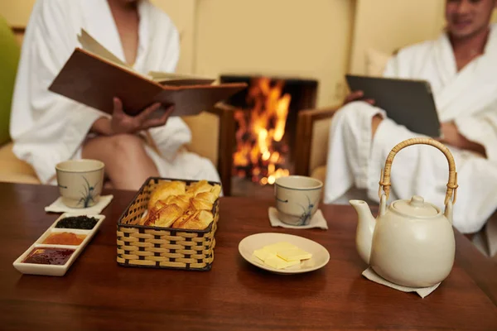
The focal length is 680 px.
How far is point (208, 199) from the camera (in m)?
1.042
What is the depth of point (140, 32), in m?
1.750
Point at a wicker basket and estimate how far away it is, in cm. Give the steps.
Location: (163, 237)
Edges: (118, 226), (213, 251)
Apparent size = sqrt((213 - 118)**2 + (251 - 226)**2) = 98 px
Actual size ~ 13.6 cm
Depth = focal length * actual size / apparent size = 680 * 13.6 / 98 = 94.4 cm
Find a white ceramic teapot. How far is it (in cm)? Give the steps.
Location: (409, 231)
Edges: (402, 284), (419, 138)
Apparent size = sqrt((419 - 402)**2 + (284 - 138)**2) = 147 px
Actual size ~ 19.4 cm
Depth = focal length * actual size / apparent size = 680 * 19.4 / 147 = 89.7 cm
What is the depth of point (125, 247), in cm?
93.9
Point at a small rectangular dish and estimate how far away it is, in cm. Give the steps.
Location: (59, 245)
Edges: (21, 272), (103, 215)
Apparent size = sqrt((103 - 21)**2 + (272 - 215)**2) = 100 px
Actual size ~ 14.0 cm
Depth = focal length * actual size / apparent size = 680 * 14.0 / 100 = 95.2 cm
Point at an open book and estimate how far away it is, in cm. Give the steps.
Location: (131, 84)
Edges: (60, 73), (243, 88)
Apparent size = sqrt((243 - 60)**2 + (88 - 73)**2) = 184 px
Actual size ~ 35.3 cm
Depth = focal length * actual size / apparent size = 680 * 35.3 / 184 = 130.5 cm
